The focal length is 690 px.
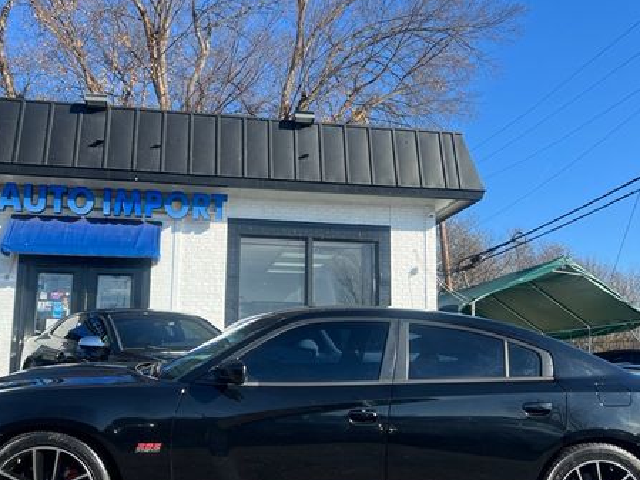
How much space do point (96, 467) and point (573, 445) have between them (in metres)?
2.75

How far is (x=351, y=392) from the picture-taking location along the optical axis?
158 inches

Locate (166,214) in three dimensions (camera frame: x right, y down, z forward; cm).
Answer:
(-254, -42, 1137)

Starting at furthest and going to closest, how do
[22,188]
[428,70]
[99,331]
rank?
[428,70], [22,188], [99,331]

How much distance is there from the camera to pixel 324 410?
12.9 feet

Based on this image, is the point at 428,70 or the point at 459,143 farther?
the point at 428,70

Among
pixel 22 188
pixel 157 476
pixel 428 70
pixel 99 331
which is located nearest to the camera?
pixel 157 476

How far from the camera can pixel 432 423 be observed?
3.96 meters

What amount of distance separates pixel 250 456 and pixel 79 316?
5.08m

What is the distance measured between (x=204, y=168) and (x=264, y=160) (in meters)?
0.99

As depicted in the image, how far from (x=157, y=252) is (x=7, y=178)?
103 inches

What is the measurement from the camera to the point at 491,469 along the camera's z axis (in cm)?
395

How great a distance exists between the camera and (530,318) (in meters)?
16.4

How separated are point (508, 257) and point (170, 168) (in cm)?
3890

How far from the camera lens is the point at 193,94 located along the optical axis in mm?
24437

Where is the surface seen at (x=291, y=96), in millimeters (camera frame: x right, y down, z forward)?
(-1020, -5126, 24679)

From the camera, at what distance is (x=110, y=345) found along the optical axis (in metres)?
7.05

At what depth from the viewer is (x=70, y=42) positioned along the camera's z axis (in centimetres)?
2212

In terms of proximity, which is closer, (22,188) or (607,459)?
(607,459)

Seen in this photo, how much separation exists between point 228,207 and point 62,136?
9.40ft

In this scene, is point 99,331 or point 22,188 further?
point 22,188

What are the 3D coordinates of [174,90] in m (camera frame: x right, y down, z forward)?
(-5.15, -5.29, 24.45)

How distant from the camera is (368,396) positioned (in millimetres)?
4003
